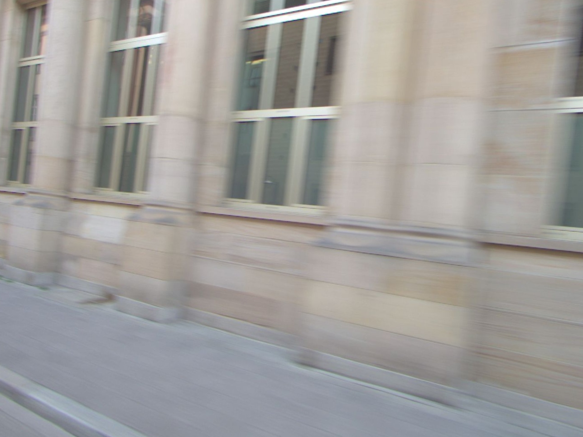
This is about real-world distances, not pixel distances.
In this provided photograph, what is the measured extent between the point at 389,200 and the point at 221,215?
7.87ft

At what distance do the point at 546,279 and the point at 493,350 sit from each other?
0.78m

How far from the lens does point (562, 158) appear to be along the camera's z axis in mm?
4501

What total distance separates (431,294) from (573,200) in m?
1.67

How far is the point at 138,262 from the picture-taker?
6073 millimetres

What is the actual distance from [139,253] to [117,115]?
3665 mm

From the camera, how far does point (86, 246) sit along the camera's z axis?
725cm

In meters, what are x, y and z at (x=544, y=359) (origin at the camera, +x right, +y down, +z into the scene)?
(2.24, 1.21, 4.03)

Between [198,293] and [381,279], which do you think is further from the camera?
[198,293]

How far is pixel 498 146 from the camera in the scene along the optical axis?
4553 millimetres

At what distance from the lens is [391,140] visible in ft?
15.2

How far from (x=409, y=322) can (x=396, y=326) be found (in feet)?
0.41

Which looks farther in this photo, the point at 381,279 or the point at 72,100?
the point at 72,100

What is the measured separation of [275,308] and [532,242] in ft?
9.20

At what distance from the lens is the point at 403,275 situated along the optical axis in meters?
4.29

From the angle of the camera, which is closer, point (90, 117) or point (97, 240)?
point (97, 240)

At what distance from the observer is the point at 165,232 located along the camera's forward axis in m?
5.88

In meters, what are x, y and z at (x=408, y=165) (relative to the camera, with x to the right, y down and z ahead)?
(1.18, -0.51, 4.63)

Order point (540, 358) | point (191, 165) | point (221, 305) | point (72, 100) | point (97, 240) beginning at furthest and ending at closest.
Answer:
1. point (72, 100)
2. point (97, 240)
3. point (191, 165)
4. point (221, 305)
5. point (540, 358)

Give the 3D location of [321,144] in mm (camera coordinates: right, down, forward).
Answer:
(372, -897, 5759)

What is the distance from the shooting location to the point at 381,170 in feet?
15.1

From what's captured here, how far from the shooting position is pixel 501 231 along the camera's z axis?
14.7ft

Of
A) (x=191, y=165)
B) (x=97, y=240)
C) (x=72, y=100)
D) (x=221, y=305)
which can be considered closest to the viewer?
(x=221, y=305)
